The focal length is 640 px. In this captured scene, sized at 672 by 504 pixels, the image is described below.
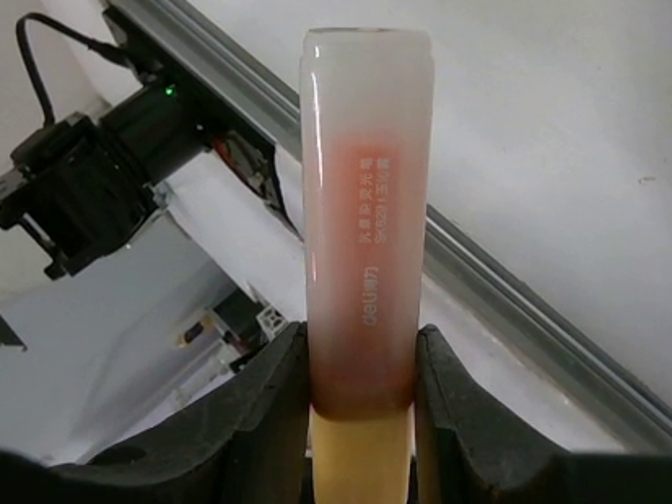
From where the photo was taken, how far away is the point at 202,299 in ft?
9.647

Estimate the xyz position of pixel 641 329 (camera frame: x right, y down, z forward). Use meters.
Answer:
(0.117, 0.030, 0.235)

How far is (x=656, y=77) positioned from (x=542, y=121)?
0.161 feet

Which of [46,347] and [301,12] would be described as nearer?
[301,12]

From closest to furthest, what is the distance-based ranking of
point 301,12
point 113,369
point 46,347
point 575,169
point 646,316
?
1. point 575,169
2. point 646,316
3. point 301,12
4. point 46,347
5. point 113,369

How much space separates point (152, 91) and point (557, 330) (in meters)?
0.327

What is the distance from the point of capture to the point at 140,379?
292.7cm

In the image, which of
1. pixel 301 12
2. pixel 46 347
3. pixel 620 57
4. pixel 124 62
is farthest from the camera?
pixel 46 347

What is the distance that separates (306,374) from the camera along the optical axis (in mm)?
127

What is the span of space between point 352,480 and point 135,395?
299.8 centimetres

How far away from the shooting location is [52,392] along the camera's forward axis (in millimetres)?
2684

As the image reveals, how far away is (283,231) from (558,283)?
340mm

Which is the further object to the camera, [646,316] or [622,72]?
[646,316]

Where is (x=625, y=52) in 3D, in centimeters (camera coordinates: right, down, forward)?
(7.4, -5.1, 15.7)

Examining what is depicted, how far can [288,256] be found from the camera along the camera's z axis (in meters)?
0.619

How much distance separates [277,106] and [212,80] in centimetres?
6.3

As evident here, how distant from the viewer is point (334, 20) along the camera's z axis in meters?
0.262

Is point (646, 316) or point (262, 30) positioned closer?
point (646, 316)

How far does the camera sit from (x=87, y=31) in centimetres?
60.7

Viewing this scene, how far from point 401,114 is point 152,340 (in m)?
2.915

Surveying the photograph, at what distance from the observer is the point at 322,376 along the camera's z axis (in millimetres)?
136

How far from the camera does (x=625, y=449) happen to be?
0.306 meters

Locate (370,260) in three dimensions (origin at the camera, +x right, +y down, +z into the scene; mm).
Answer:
(7, 2, 122)
